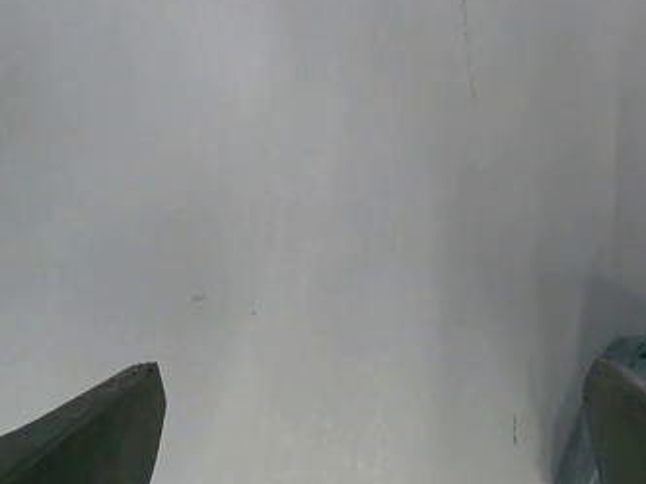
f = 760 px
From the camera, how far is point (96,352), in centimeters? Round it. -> Approx. 20cm
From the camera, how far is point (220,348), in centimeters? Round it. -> Approx. 21cm
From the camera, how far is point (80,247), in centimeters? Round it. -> Approx. 20cm
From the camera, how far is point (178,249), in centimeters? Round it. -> Approx. 21cm
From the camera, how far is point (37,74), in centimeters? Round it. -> Approx. 20cm
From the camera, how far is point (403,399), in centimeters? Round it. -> Approx. 24cm
